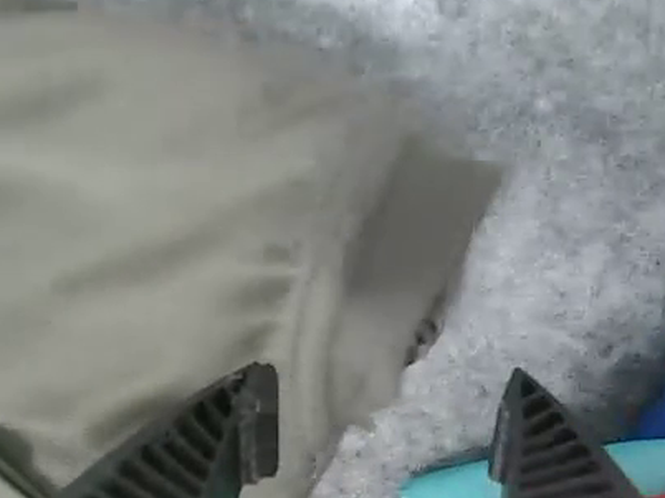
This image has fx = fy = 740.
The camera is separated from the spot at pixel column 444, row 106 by 17 centimeters.
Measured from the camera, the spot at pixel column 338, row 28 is 16 centimeters away.
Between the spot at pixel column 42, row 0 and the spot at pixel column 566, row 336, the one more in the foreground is the spot at pixel column 42, row 0.
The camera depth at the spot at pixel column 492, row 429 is 19 centimeters.
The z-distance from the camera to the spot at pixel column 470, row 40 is 16 centimeters.
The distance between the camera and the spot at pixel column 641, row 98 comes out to 17 centimeters.
